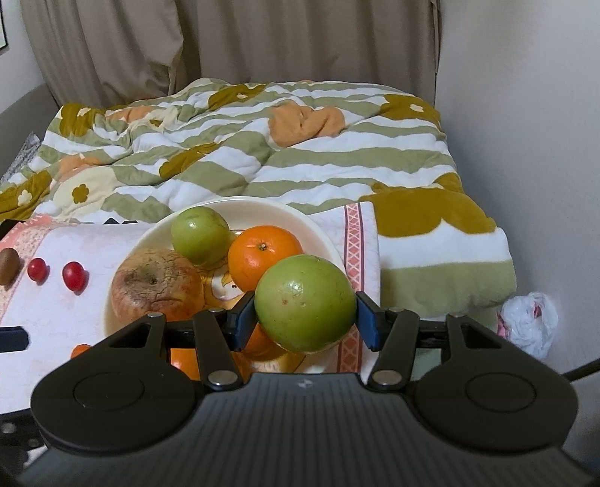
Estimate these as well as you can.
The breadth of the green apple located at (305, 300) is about 1.7 inches.
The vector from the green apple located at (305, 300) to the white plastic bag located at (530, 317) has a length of 22.4 inches.
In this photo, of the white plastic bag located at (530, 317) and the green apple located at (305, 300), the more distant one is the white plastic bag.
